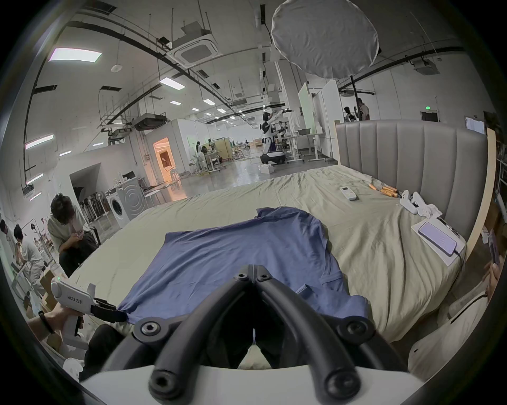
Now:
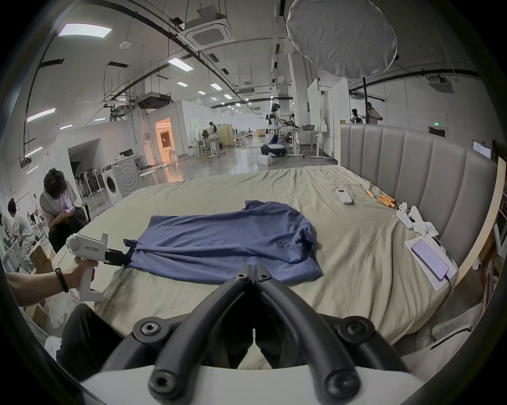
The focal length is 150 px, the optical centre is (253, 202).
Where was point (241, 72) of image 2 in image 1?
[232, 85]
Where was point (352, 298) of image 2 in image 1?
[370, 283]
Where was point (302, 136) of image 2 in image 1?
[299, 141]
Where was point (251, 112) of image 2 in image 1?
[246, 124]
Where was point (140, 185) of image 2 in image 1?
[145, 206]
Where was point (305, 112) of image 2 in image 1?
[299, 117]
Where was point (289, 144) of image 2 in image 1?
[287, 150]
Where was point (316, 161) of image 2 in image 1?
[316, 164]
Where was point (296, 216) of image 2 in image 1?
[307, 217]
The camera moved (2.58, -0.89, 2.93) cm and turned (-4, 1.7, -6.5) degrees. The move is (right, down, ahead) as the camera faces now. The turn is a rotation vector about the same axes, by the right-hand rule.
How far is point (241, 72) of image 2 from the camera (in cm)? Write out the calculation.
In image 1: (232, 85)
Lens distortion: too large to triangulate
Depth by eye ≈ 573.8 cm
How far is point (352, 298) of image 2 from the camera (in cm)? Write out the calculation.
In image 1: (370, 283)
Lens distortion: too large to triangulate
Depth by eye ≈ 23.4 cm
